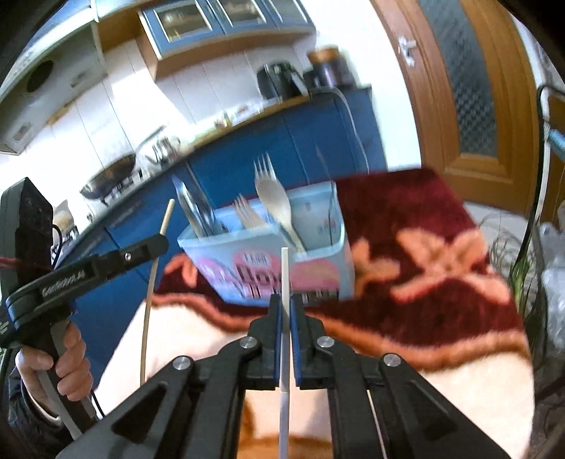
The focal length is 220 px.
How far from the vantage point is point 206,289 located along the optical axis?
1.125 feet

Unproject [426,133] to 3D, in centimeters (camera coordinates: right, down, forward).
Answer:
(83.3, -64.9, 93.3)

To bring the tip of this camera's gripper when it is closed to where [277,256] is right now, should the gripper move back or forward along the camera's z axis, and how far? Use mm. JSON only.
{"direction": "forward", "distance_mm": 72}

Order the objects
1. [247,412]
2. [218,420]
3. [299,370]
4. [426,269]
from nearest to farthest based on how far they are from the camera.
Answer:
[218,420] < [299,370] < [247,412] < [426,269]

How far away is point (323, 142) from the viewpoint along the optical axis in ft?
3.286

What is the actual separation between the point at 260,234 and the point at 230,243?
0.118ft

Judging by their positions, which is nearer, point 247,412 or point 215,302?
point 247,412

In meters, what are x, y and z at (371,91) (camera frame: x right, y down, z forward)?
(0.584, -1.014, 1.078)

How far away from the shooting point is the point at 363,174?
0.437 meters

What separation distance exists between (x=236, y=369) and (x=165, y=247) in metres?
0.135

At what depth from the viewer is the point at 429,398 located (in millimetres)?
45

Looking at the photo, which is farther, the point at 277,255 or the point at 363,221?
the point at 363,221

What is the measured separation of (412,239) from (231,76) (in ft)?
4.696

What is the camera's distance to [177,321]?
0.955 ft

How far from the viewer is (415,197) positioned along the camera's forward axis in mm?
305

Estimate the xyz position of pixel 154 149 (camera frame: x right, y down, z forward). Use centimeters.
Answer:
(-68.1, -50.5, 91.7)

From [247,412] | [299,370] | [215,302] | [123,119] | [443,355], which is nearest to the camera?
[299,370]

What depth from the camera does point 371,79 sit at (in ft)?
3.316

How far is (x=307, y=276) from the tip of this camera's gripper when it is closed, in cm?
8.5

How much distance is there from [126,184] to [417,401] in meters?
1.068

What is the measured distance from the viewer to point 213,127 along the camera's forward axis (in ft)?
3.284

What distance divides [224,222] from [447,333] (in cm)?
28.4

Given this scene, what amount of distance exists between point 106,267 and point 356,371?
146 mm

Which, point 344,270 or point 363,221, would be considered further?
point 363,221

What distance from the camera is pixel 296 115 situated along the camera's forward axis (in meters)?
0.865

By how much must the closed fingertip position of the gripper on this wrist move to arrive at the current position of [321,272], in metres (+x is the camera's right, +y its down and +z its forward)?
(0.035, -0.011, 0.074)

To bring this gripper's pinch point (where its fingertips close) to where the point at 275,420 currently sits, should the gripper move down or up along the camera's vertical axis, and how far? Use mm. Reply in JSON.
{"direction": "down", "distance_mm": 116}
